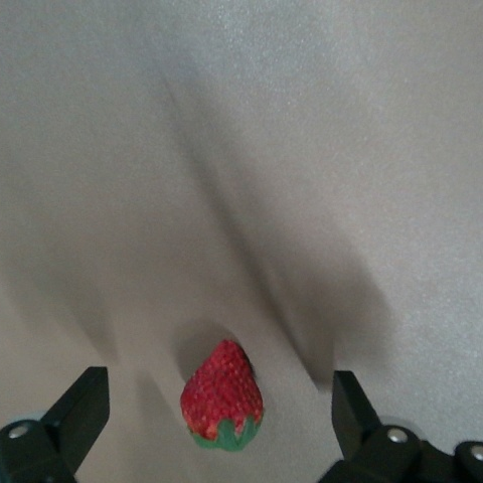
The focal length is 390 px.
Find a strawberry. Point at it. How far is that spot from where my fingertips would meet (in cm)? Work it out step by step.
Where the fingertips would meet: pixel (221, 393), depth ≈ 16.4 cm
Strawberry: pixel (220, 399), depth ≈ 14.7 cm
Ahead = object depth − fingertip depth = 14.7 − 16.4 = -1.7 cm
Right of the fingertips ≈ 0.1 cm
Down from the fingertips ≈ -0.4 cm
Straight-line distance = √(ahead² + right² + down²) = √((-1.7)² + 0.1² + (-0.4)²) = 1.7 cm
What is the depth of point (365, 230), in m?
0.145
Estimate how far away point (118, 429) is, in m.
0.176
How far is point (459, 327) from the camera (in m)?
0.144
